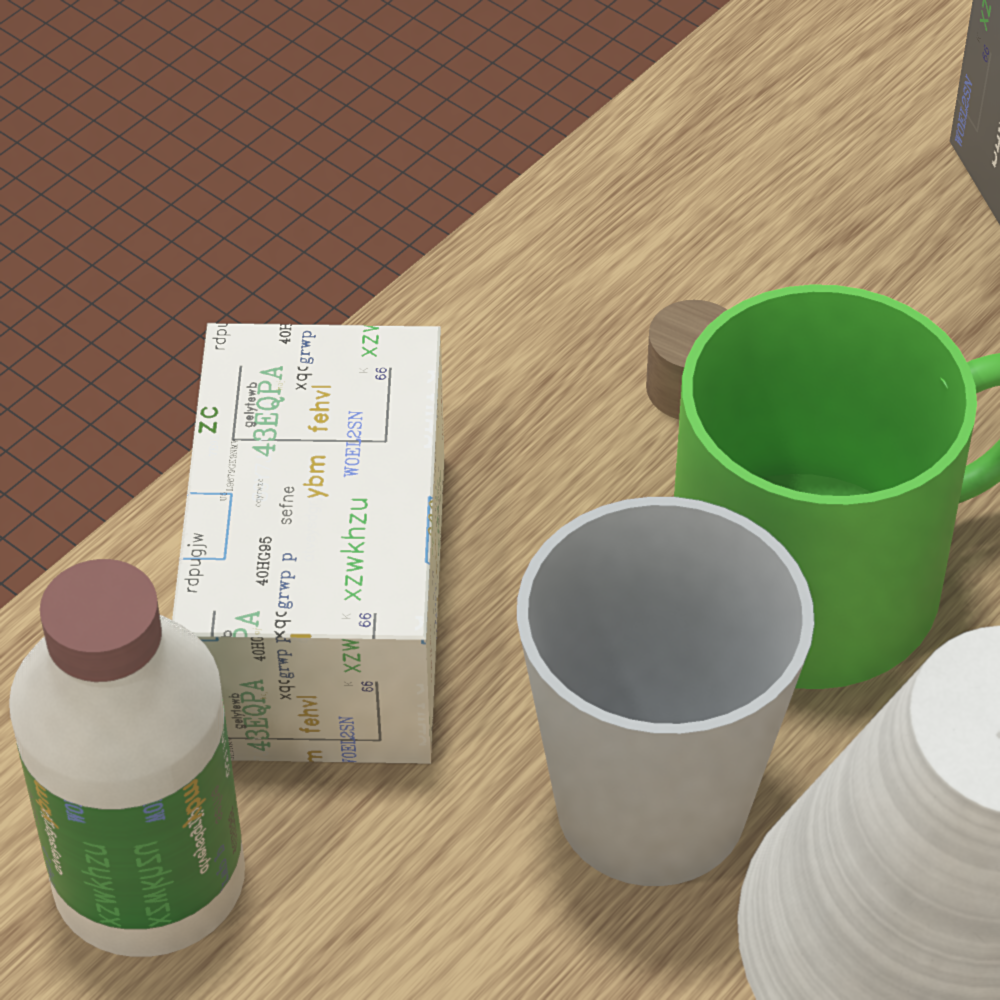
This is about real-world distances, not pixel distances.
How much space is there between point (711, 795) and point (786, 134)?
1.074 feet

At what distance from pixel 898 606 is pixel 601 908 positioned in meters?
0.13

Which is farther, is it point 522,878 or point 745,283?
point 745,283

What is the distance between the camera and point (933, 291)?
964 mm

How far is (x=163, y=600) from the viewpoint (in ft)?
2.89

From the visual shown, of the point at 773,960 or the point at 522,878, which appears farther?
the point at 522,878

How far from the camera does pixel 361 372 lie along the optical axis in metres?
0.86

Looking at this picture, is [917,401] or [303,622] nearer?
[303,622]

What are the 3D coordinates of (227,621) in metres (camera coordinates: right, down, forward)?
(-0.077, 0.034, 0.795)

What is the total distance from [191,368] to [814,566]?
1.25 m

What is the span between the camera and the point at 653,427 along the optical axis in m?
0.93

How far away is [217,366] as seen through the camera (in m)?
0.86

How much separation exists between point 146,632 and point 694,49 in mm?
418

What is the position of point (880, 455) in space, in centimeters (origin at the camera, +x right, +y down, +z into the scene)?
(12.0, -1.4, 88.7)

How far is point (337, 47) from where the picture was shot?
2.24 meters

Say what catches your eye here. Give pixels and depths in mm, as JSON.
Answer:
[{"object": "bottle", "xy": [127, 765], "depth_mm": 729}, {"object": "cup", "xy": [660, 655], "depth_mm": 823}]

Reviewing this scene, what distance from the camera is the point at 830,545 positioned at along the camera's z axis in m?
0.80

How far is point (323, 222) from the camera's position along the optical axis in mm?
2115
